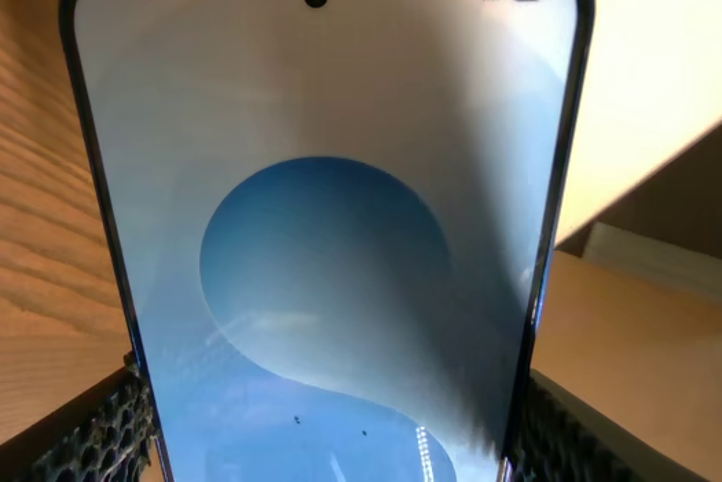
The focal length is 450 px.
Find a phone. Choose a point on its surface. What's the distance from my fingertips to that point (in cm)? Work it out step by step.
Where the fingertips would meet: pixel (328, 392), depth ≈ 9.5 cm
Phone: pixel (327, 126), depth ≈ 7.0 cm
Forward = object depth - fingertip depth = 7.0 - 9.5 = -2.5 cm
Right of the fingertips ≈ 0.0 cm
Down from the fingertips ≈ -5.1 cm
Distance = √(forward² + right² + down²) = √((-2.5)² + 0.0² + (-5.1)²) = 5.7 cm
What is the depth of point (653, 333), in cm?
81.5
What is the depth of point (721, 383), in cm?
76.8
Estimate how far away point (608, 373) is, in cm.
82.0
